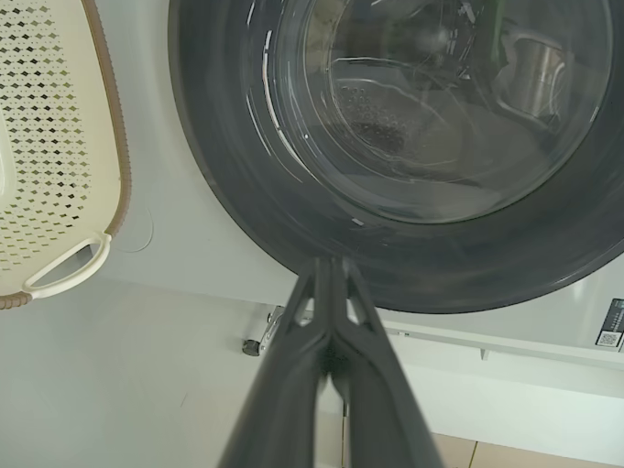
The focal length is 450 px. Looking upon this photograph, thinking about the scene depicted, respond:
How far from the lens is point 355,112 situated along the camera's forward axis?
18.23 inches

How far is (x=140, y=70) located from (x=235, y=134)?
124mm

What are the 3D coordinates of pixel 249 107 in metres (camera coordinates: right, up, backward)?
(-0.063, 0.127, -0.446)

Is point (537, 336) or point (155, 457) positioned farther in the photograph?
point (155, 457)

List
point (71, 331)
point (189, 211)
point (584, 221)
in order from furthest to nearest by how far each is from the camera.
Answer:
point (71, 331), point (189, 211), point (584, 221)

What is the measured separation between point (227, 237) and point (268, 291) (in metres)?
0.085

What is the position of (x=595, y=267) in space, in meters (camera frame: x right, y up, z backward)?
(0.266, -0.033, -0.409)

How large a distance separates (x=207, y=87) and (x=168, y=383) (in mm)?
776

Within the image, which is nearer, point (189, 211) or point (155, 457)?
point (189, 211)

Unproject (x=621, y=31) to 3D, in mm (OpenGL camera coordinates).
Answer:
(252, 164, -338)

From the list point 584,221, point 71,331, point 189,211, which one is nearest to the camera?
point 584,221

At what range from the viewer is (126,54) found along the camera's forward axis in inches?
17.74

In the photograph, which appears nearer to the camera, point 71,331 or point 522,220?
point 522,220

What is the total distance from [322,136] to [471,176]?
6.34 inches

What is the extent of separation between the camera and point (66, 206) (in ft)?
1.589

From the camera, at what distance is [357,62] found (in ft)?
1.448

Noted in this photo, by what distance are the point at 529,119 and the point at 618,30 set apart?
10.1 centimetres

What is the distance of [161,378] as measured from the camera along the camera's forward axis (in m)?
0.966

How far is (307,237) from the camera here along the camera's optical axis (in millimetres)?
475

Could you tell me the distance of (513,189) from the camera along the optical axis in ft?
1.438

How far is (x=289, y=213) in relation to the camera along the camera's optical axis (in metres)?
0.471

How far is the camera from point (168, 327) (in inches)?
38.26

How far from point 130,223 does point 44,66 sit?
199 millimetres
